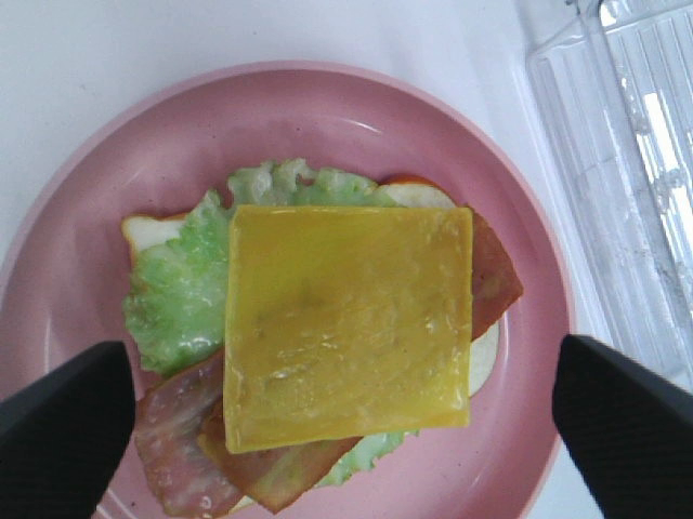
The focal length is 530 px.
In camera coordinates, pixel column 238, row 207 has a depth of 18.1 cm.
Of pixel column 431, row 261 and pixel column 664, row 30, the camera is farther from pixel column 664, row 30.
The image puts pixel column 498, row 61 at a depth of 24.4 cm.
Straight-line distance, pixel column 431, row 261 to pixel column 498, row 61: 11.2 cm.
The actual distance between pixel column 576, row 91 and pixel column 238, row 207 is close to 17.2 cm.
Of the pair pixel column 472, row 180 and pixel column 576, row 91, the one farther out is pixel column 576, row 91.
The straight-line distance between pixel column 422, row 440 and pixel column 664, row 30 is 23.1 cm.
The camera sees pixel column 422, row 440 at a depth of 22.7 cm.
